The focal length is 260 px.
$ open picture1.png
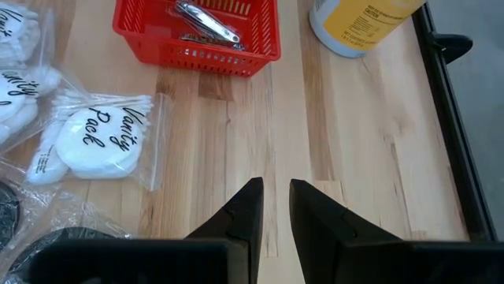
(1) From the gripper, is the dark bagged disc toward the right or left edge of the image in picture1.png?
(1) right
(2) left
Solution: (2) left
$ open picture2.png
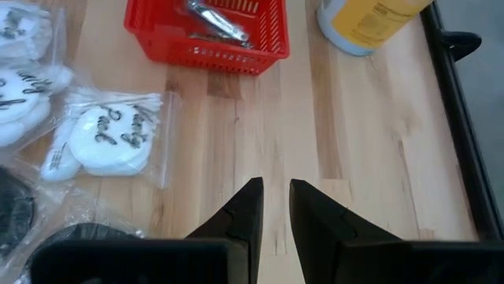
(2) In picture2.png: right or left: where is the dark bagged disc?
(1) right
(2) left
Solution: (2) left
